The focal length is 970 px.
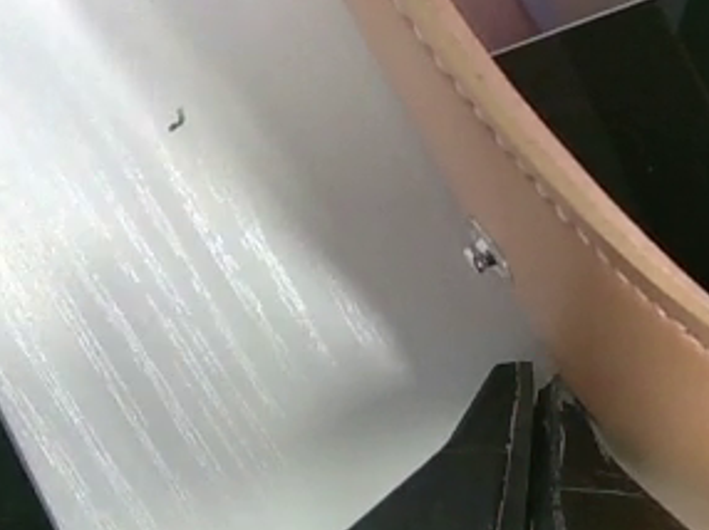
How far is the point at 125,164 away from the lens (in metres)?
0.137

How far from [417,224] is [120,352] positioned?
4.5 centimetres

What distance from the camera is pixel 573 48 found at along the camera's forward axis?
3.90 inches

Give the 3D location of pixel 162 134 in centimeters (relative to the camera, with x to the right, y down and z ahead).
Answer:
(-2.5, -1.8, 13.8)

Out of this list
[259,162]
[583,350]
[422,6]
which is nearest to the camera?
[422,6]

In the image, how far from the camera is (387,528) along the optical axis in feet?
0.285

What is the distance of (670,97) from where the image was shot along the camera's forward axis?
9.5 centimetres

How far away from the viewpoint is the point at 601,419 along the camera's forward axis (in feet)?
0.394

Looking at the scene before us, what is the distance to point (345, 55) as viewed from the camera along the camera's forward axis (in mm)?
140

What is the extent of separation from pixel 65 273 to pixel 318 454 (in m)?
0.043

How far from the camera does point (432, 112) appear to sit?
9.9 cm

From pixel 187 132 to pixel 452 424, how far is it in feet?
0.188

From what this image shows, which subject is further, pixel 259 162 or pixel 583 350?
pixel 259 162

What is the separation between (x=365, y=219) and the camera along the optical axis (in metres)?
0.143

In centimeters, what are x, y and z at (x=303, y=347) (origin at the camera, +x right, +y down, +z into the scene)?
(-0.7, 1.2, 14.3)

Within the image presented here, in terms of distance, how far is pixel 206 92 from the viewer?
0.452 feet

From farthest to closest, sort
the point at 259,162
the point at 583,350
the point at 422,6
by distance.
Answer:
the point at 259,162 → the point at 583,350 → the point at 422,6

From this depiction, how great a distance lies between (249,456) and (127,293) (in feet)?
0.094

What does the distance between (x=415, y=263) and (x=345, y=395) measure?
0.022 meters

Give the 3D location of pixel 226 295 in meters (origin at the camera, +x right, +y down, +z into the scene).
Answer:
(-0.017, 0.004, 0.141)

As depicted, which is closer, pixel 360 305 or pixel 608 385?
pixel 608 385

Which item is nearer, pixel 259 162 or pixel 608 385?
pixel 608 385

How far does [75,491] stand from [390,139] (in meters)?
0.065
